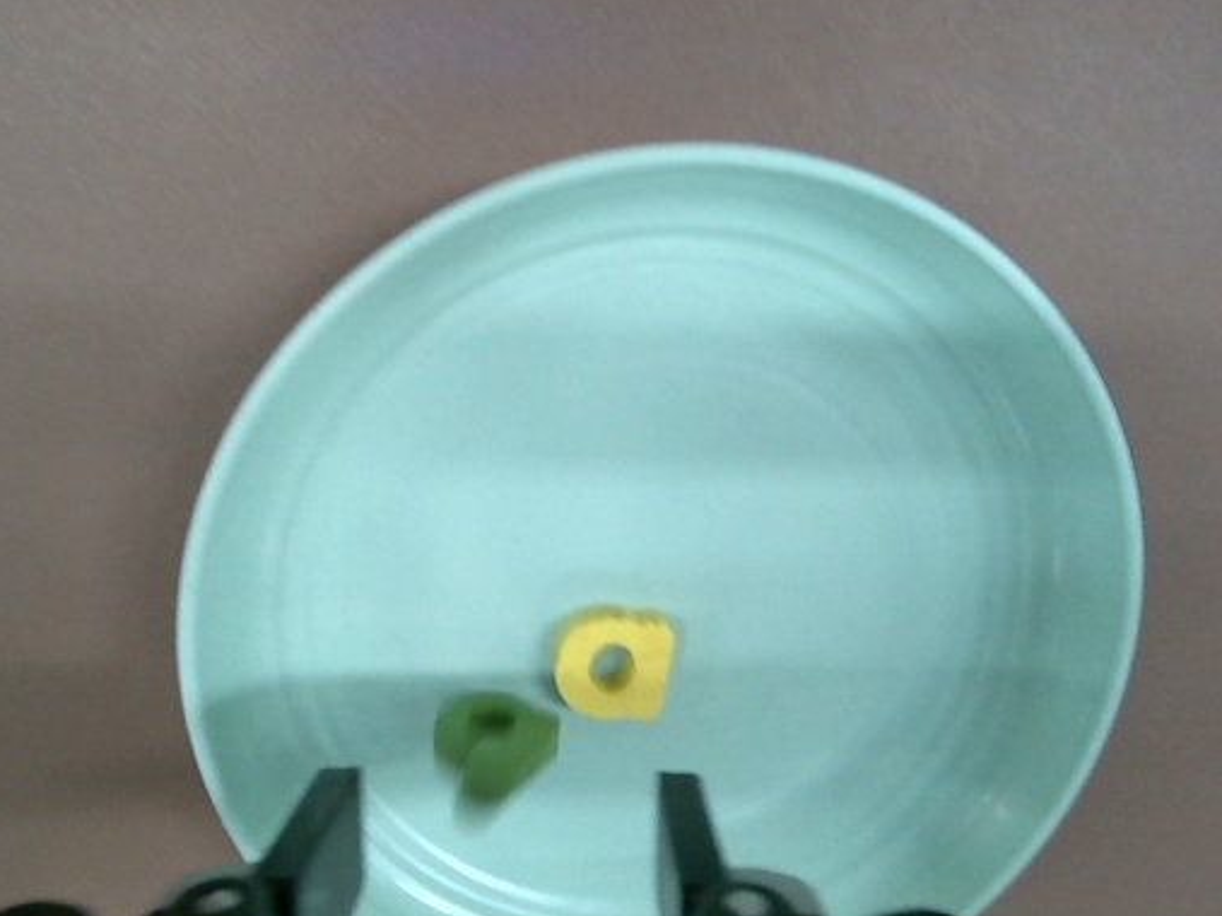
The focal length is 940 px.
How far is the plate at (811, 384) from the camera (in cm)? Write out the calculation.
Real size ≈ 19.3 cm
Edges: (196, 751), (1113, 412)
Size in the image = √((1113 - 196)² + (751 - 412)²) = 978 px
Distance from the camera = focal length · real size / size in the image = 940 · 19.3 / 978 = 18.6 cm
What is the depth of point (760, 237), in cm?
18.5
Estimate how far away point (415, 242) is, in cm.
16.3
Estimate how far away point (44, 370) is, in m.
0.18
